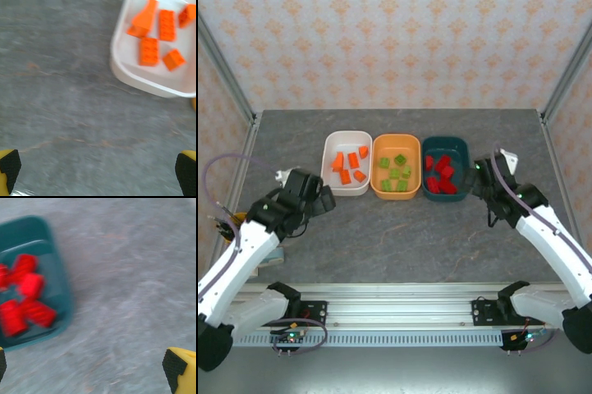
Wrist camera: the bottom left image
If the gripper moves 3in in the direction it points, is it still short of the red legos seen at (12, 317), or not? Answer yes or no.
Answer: yes
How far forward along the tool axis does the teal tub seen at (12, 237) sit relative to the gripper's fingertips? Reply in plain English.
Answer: To be level with the teal tub seen at (12, 237), the gripper must still advance 290mm.
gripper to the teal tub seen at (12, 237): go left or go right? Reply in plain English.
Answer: Relative to the gripper, the teal tub seen at (12, 237) is on the left.
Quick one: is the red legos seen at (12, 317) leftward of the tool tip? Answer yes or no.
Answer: yes
